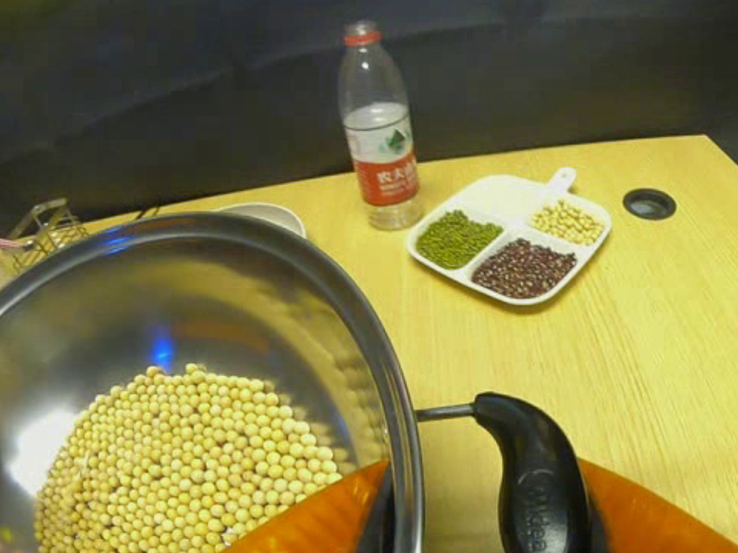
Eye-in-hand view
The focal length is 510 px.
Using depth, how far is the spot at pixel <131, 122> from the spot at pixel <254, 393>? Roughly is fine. 529 mm.
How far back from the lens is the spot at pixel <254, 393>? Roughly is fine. 215 mm.
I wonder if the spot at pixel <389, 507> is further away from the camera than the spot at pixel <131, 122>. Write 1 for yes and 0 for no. 0
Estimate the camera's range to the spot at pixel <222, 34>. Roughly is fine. 497 mm.
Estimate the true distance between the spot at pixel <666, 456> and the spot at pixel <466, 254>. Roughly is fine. 255 mm.
